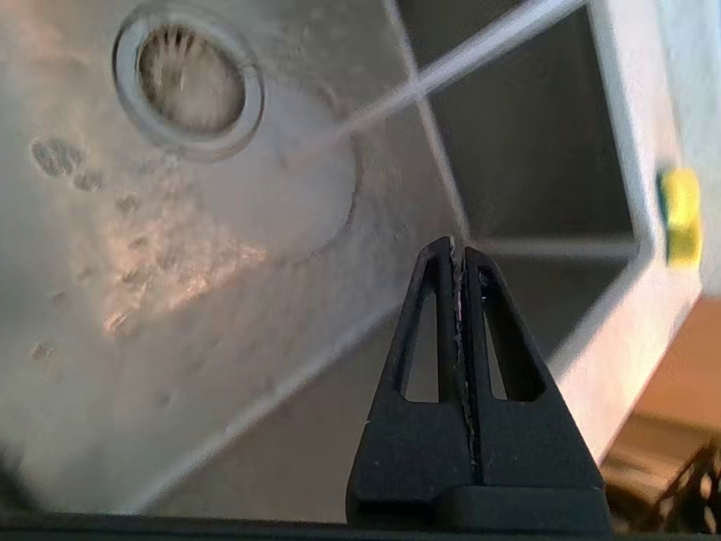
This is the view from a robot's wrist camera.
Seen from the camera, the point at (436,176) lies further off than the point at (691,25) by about 6in.
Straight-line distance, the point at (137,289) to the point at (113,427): 4in.
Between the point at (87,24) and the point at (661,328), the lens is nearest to the point at (87,24).
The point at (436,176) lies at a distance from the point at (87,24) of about 14in.
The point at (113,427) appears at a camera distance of 14in.
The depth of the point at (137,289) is 15in.
